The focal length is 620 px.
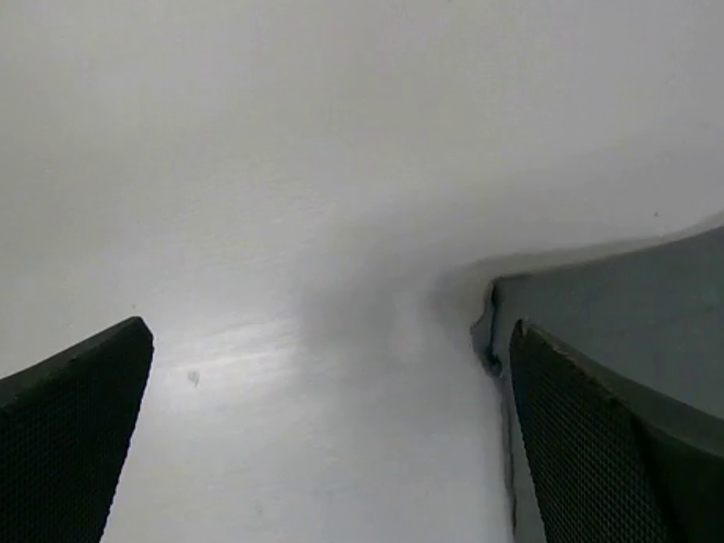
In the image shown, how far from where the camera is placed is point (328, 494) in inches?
13.48

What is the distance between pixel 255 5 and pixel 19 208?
182 mm

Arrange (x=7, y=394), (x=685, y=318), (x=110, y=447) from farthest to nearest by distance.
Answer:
(x=685, y=318)
(x=110, y=447)
(x=7, y=394)

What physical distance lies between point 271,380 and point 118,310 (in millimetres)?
96

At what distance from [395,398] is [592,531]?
0.25 m

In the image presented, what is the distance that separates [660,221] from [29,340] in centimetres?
36.3

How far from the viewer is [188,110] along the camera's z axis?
35.4 centimetres

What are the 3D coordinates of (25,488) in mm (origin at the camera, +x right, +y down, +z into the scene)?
(-50, 33, 92)

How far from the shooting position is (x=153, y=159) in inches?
13.91

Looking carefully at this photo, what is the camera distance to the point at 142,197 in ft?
1.16

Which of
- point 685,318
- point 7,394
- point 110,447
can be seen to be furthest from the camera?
point 685,318

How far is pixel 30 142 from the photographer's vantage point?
356 millimetres

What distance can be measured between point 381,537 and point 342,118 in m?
0.23

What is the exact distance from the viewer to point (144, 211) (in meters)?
0.35

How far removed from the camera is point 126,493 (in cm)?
34.5

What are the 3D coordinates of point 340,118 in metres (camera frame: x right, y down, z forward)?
(-0.012, -0.087, 0.352)

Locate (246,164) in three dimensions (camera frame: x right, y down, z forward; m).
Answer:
(-0.066, -0.061, 0.352)

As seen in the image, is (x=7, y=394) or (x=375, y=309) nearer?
(x=7, y=394)

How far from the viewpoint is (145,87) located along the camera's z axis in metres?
0.36

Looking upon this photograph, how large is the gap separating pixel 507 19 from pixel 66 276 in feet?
0.96

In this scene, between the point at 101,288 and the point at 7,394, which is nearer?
the point at 7,394

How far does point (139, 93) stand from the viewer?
356 millimetres

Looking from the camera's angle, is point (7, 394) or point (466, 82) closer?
point (7, 394)
